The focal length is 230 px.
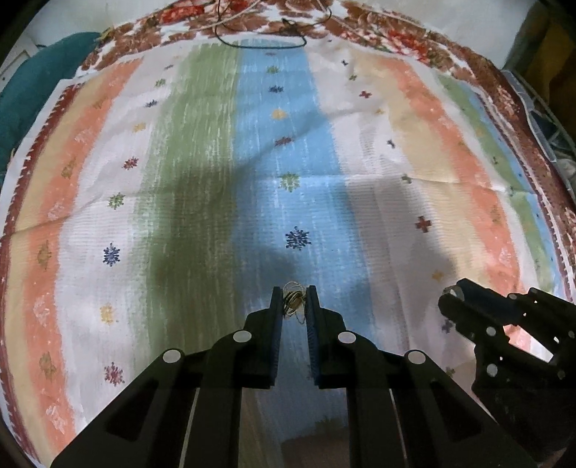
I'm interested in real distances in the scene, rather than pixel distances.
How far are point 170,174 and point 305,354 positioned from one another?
22.0cm

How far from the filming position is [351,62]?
1.137 feet

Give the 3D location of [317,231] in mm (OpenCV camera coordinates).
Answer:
(27, -3, 211)

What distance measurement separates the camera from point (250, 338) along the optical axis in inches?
3.02

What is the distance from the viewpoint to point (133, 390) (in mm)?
46

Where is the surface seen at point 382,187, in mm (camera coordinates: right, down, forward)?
(106, -53, 236)

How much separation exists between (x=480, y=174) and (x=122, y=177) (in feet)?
1.766

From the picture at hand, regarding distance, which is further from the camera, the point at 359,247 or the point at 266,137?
the point at 266,137

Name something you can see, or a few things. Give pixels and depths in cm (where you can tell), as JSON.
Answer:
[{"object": "striped cloth", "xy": [201, 172], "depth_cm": 22.2}, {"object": "teal cushion", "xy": [26, 105]}]

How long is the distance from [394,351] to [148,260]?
0.790 feet

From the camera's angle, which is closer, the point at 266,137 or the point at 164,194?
the point at 164,194

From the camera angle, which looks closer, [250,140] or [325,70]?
[250,140]

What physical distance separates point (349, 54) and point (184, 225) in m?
0.465

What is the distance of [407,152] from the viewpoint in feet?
0.864

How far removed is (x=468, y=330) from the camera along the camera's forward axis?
0.096 m

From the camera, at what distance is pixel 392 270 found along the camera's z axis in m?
0.203

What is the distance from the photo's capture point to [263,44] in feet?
1.138

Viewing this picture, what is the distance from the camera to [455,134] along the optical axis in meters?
0.317
